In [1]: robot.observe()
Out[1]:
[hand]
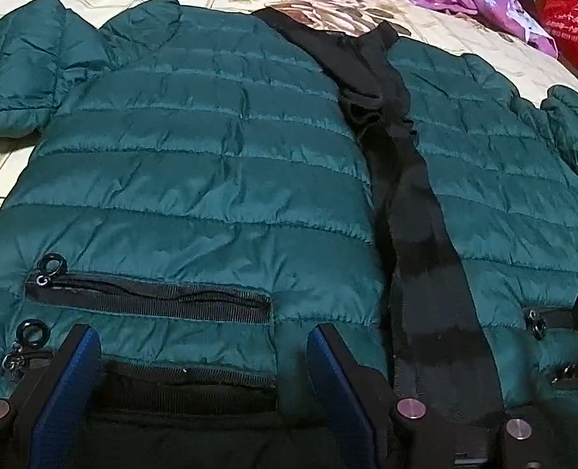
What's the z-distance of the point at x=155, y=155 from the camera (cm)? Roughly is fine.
Maybe 21 cm.

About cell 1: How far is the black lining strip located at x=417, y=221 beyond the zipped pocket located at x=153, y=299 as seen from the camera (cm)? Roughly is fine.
5 cm farther.

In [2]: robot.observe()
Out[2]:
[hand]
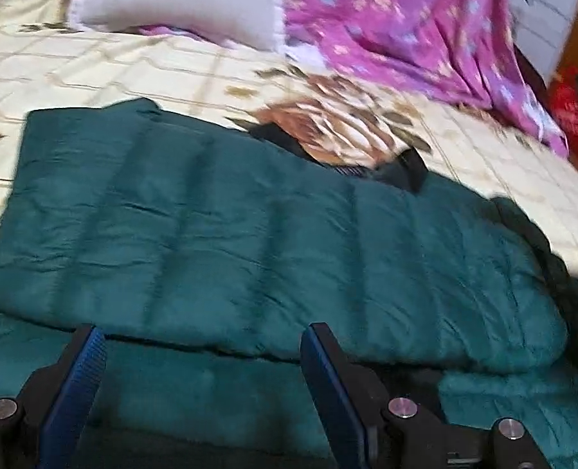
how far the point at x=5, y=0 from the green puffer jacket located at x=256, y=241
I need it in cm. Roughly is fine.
I get 82 cm.

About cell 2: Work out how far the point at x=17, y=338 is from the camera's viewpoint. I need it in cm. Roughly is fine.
That's 14 cm.

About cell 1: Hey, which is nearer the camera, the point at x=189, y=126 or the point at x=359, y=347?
It looks like the point at x=359, y=347 is nearer.

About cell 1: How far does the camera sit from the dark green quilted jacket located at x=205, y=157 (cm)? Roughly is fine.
It's 21 cm away.

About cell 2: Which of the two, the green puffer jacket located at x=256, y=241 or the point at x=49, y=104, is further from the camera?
It's the point at x=49, y=104.

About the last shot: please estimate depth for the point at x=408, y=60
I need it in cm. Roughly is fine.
I'd say 86 cm.

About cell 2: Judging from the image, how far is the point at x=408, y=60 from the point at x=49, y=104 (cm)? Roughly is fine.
approx 80 cm

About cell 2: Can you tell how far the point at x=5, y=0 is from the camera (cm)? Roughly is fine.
Roughly 56 cm.

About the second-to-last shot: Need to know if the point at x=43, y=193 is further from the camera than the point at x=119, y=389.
yes

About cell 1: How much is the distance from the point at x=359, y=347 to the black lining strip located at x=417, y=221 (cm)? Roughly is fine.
That's roughly 8 cm.

